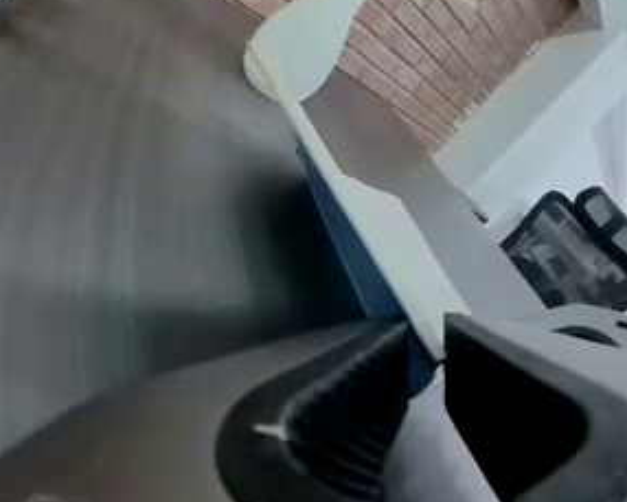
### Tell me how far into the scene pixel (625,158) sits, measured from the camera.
Roughly 1575 millimetres.

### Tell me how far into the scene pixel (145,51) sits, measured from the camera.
Roughly 272 millimetres.

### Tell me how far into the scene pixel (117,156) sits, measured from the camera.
Roughly 198 millimetres.

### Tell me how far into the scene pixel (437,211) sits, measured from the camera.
Roughly 500 millimetres.

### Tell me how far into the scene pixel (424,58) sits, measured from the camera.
Roughly 735 millimetres.

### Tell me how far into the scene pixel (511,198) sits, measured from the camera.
Roughly 1170 millimetres.

